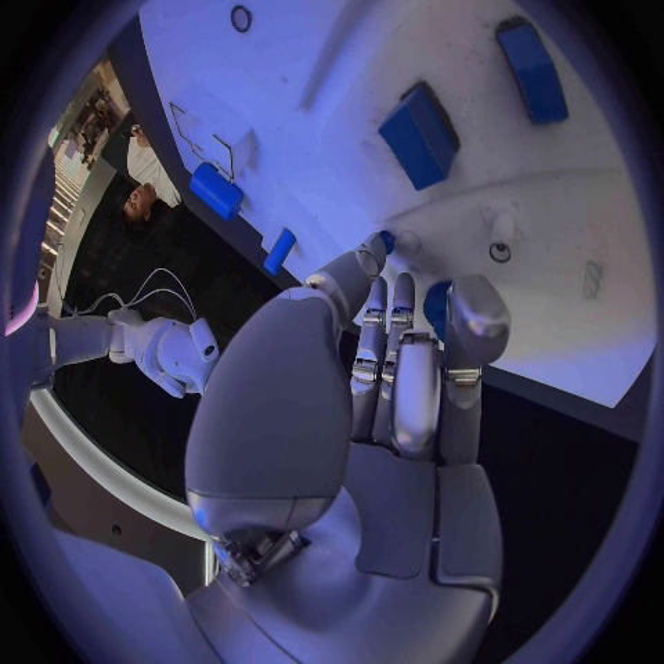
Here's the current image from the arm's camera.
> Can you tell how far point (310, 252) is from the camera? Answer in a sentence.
The camera is separated from point (310, 252) by 18.2 cm.
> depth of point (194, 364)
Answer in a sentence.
The camera's distance to point (194, 364) comes out to 25.3 cm.
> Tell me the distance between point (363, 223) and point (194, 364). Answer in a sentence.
A straight line from point (363, 223) to point (194, 364) would be 29.7 cm long.
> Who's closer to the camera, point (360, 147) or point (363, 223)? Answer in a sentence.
In the depth comparison of point (360, 147) and point (363, 223), the closer one is point (360, 147).
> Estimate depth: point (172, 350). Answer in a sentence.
The camera's distance to point (172, 350) comes out to 24.1 cm.
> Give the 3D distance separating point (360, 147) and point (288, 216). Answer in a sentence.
The distance of point (360, 147) from point (288, 216) is about 9.9 cm.
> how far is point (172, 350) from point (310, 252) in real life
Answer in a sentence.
Point (310, 252) and point (172, 350) sit about 26.5 cm from each other.
